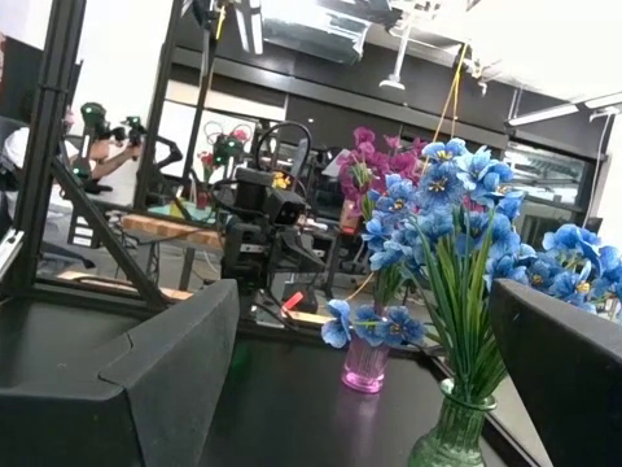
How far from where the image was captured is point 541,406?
8.4 cm

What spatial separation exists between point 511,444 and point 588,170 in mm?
4965

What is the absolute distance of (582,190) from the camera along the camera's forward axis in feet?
14.701

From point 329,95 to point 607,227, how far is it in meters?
3.199

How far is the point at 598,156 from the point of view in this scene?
4434 mm

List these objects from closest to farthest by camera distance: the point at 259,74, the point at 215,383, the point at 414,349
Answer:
1. the point at 215,383
2. the point at 414,349
3. the point at 259,74

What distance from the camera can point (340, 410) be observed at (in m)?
0.548

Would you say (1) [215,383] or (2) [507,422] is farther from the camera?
(2) [507,422]

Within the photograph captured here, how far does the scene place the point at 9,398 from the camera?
0.131 ft

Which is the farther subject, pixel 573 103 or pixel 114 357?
pixel 573 103

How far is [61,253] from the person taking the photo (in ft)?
6.995

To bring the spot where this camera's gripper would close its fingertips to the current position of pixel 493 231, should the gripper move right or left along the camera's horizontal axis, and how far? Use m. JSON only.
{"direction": "right", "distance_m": 0.113}

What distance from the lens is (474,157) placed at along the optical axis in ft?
0.917

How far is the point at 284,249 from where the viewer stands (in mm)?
606

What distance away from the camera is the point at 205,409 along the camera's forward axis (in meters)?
0.086

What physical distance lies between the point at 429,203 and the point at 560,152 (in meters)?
5.011

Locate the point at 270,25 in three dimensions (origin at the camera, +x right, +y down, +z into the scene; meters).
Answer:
(-0.372, -1.920, 3.873)

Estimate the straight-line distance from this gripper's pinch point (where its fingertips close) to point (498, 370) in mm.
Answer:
285

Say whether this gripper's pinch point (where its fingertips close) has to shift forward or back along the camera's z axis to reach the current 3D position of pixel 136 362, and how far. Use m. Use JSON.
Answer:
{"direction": "back", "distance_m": 0.043}

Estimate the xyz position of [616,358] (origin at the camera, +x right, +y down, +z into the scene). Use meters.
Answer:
(0.049, 0.020, 0.064)

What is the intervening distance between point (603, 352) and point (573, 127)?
5323 mm

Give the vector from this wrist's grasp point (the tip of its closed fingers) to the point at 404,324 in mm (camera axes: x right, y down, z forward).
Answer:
(66, 63, 257)

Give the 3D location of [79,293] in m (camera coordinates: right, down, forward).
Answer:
(-0.390, 0.102, 0.732)

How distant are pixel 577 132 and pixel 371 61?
2.412 metres

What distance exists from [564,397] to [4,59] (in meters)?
4.079

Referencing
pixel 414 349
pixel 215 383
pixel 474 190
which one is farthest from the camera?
pixel 414 349

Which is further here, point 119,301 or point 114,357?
point 119,301
